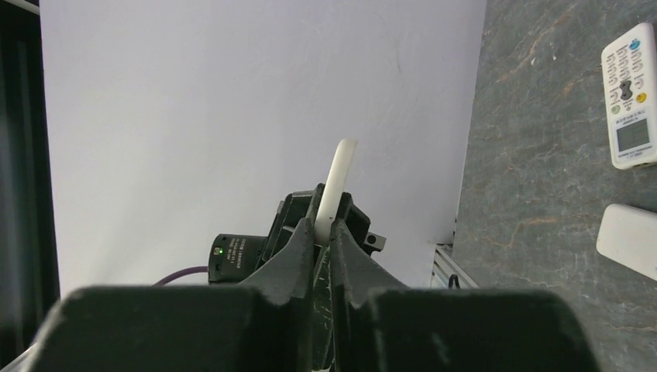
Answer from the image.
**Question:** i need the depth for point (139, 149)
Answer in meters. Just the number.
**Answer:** 0.760

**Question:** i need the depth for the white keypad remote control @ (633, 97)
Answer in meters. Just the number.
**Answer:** 0.307

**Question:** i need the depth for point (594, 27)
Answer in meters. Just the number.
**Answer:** 0.385

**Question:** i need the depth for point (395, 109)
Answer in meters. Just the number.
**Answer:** 0.761

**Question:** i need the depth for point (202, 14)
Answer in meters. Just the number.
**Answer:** 0.715

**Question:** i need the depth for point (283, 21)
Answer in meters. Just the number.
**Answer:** 0.722

